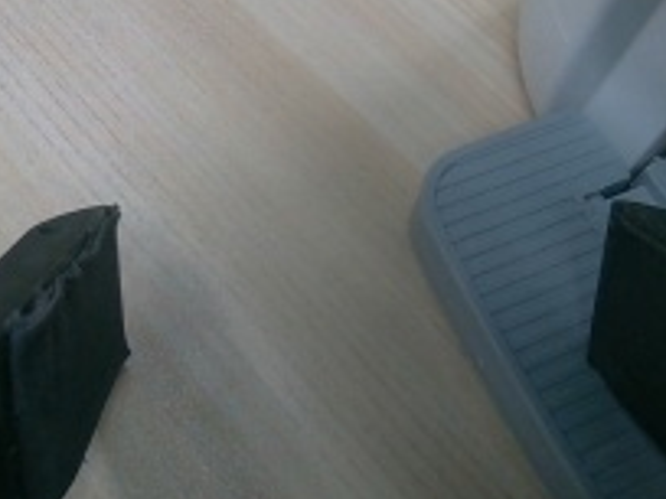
The estimated depth of the grey pedal at 533,298 from the camera is 12 cm.
Between the surface at 533,383 and the surface at 298,86, the one that comes first in depth is the surface at 533,383.
Looking through the camera, the surface at 481,389 is about 12 cm away.
The distance from the surface at 315,187 to the grey pedal at 533,298 is 4 cm.
The surface at 621,184 sits 13 cm from the camera.
The distance from the camera to the surface at 223,262 is 12 cm.
